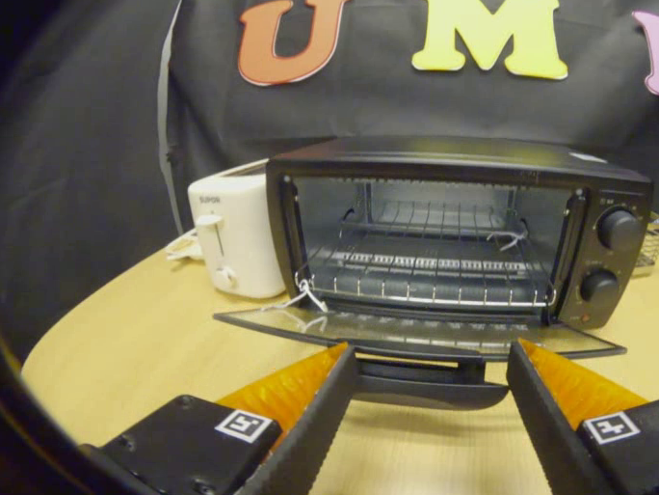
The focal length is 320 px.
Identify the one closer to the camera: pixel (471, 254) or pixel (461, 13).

pixel (471, 254)

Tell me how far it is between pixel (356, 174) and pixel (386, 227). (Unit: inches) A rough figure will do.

9

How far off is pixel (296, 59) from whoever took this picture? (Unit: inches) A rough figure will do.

24

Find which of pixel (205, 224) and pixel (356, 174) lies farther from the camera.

pixel (205, 224)

